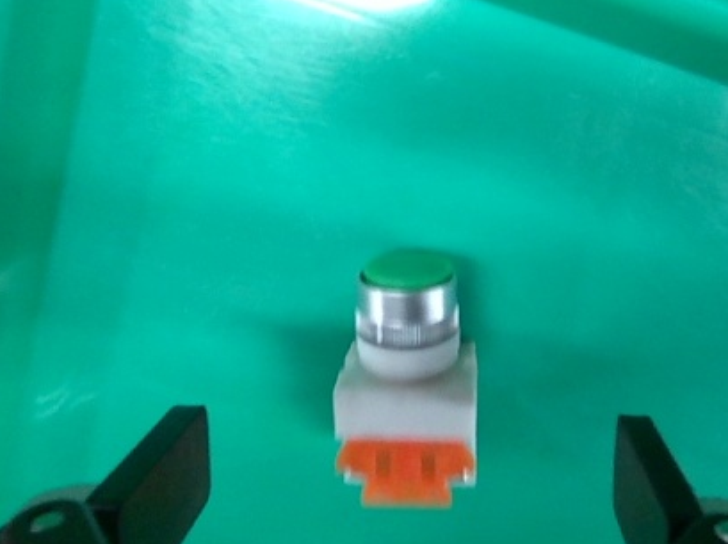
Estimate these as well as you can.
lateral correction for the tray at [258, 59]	Left.
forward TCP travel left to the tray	3.0 centimeters.
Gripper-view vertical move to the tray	Up.
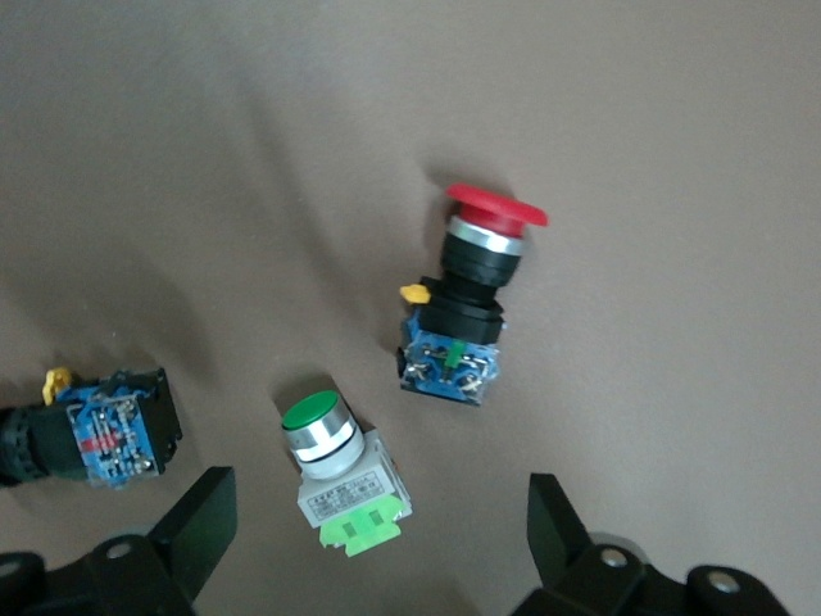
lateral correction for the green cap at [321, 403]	Left.
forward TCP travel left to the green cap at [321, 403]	3.3 centimeters.
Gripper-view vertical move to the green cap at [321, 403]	Up.
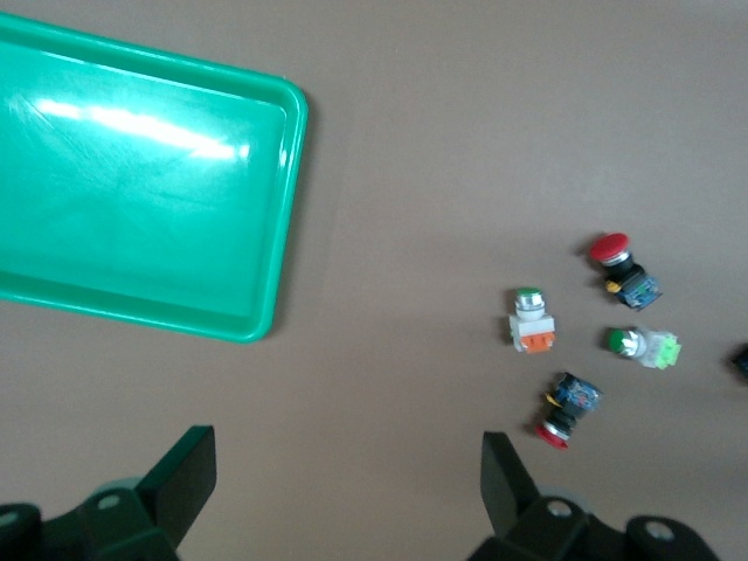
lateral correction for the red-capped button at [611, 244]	Right.
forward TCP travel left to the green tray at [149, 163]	27.9 centimeters.
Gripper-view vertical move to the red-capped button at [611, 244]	Up.
